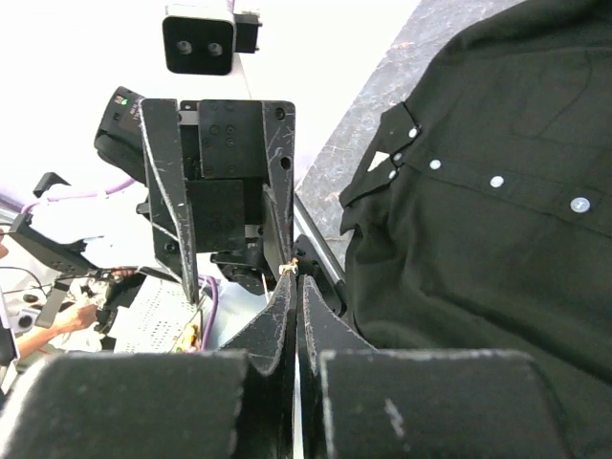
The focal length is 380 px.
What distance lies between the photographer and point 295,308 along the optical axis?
4.15 inches

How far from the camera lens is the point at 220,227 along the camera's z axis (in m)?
0.258

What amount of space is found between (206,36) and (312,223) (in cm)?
42.6

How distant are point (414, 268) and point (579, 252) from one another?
0.478 feet

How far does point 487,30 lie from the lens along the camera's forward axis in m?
0.417

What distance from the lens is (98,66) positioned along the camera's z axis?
1.978 feet

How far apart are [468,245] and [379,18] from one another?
20.79 inches

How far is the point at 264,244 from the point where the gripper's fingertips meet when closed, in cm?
10.0

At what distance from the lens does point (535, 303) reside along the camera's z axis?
0.275 meters

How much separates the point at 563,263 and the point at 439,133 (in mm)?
224

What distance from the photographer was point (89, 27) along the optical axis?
571mm

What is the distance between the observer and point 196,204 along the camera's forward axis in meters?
0.249

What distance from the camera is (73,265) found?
494 millimetres

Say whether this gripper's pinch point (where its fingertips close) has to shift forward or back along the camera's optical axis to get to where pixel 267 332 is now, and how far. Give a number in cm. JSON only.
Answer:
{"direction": "back", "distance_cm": 6.1}

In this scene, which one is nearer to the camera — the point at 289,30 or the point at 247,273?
the point at 247,273

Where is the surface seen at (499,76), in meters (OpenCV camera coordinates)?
(0.212, -0.168, 0.403)

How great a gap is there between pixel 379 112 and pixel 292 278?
523 mm

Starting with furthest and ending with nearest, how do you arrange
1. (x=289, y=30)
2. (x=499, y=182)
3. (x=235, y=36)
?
(x=289, y=30) > (x=499, y=182) > (x=235, y=36)

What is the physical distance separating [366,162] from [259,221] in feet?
1.063

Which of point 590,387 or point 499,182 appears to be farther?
point 499,182

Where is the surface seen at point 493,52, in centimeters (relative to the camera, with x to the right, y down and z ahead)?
(21.5, -20.2, 42.0)

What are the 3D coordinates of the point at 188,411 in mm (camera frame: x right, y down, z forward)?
(-10, 15, 31)

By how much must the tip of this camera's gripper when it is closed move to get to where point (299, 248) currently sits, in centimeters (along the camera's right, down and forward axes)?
(-0.5, 0.8, 45.8)

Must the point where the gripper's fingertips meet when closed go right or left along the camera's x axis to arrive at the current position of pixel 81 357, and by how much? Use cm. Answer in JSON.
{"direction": "left", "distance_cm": 1.9}

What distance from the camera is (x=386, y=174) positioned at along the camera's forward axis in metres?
0.493

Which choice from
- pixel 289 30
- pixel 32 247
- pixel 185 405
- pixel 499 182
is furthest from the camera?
pixel 289 30
